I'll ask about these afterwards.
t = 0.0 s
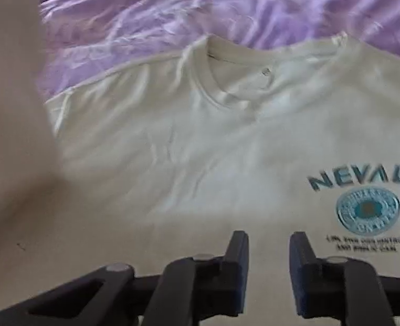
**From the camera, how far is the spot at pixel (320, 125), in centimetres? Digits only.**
33.5

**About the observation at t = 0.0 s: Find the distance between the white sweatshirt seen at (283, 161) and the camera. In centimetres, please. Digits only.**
32.0

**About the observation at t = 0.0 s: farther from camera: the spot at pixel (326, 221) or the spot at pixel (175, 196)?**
spot at pixel (175, 196)

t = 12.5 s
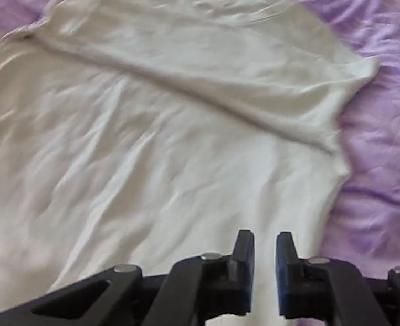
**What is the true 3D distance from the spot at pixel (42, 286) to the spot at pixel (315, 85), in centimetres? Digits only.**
38.2

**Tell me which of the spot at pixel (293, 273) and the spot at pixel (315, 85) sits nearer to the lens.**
spot at pixel (293, 273)

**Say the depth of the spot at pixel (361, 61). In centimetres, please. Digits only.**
52.9

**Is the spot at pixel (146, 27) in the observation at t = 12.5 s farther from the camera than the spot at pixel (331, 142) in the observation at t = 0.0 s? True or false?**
True.

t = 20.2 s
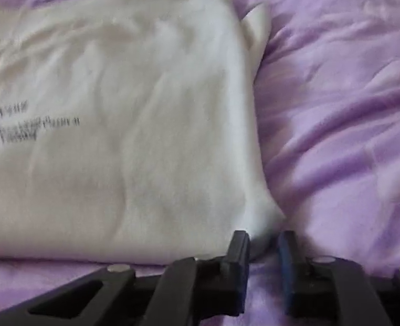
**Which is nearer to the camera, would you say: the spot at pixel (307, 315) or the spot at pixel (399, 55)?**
spot at pixel (307, 315)

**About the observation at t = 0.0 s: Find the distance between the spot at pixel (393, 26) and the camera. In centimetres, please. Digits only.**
39.6

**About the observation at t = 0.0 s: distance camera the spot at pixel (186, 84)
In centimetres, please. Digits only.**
42.9

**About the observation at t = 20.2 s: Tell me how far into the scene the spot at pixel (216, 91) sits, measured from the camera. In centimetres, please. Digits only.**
25.1

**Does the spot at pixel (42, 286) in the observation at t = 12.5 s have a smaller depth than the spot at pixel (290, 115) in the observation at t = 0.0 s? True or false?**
True.

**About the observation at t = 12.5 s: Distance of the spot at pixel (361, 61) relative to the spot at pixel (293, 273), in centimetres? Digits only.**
51.1

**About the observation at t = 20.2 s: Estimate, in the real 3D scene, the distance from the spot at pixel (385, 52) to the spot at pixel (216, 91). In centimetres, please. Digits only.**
11.4

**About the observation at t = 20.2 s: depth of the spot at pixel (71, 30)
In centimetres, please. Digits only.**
36.3

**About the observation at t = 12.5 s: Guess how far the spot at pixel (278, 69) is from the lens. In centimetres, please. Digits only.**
50.8

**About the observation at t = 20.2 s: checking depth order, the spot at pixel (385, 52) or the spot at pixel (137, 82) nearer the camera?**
spot at pixel (385, 52)

